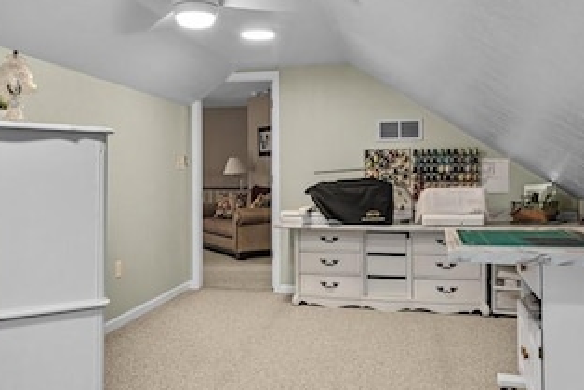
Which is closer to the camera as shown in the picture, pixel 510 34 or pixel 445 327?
pixel 510 34

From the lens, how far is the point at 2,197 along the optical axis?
1723 millimetres

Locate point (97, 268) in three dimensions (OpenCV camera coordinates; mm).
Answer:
(-726, 270, 1986)

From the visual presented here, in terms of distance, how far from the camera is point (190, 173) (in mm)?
5401

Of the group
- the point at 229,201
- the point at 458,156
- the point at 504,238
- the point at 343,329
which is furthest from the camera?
the point at 229,201

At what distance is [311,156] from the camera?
5355mm

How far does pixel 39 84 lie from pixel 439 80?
243cm

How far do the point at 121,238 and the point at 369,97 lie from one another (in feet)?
8.62

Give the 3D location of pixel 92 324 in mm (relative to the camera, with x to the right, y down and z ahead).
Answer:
(-738, 472, 1970)

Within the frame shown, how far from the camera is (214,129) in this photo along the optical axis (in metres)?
9.30

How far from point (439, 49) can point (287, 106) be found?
9.15 ft

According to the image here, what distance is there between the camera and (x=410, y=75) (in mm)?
3806

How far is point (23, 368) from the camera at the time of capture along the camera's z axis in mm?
1806

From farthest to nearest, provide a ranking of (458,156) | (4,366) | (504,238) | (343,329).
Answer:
(458,156) → (343,329) → (504,238) → (4,366)

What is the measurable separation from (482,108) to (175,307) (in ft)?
9.64

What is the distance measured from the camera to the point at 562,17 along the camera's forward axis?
1.56 metres

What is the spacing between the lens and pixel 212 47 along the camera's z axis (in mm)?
4456

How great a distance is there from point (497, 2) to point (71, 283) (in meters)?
1.70

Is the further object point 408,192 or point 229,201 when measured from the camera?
point 229,201

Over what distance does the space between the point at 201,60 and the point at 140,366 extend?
2.56 metres

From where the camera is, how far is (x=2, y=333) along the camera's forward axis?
5.76 feet

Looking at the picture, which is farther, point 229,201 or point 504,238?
point 229,201

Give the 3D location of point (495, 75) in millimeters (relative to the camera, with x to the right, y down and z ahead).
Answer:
(916, -550, 2532)
